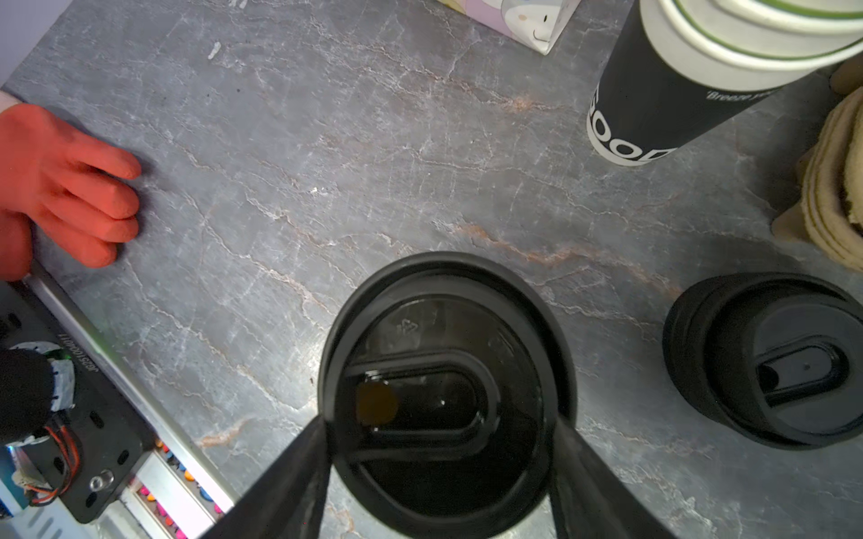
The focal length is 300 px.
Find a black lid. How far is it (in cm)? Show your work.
Location: (447, 384)
Endpoints: (322, 393), (574, 396)
Span in pixels = sqrt((574 - 322)^2 + (396 - 393)^2) = 252 px
True span ≈ 7.9 cm
Depth = focal length * true span / span in pixels = 300 * 7.9 / 252 = 9.4 cm
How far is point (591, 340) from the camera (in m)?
0.21
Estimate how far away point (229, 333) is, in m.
0.23
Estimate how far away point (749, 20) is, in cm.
10.0
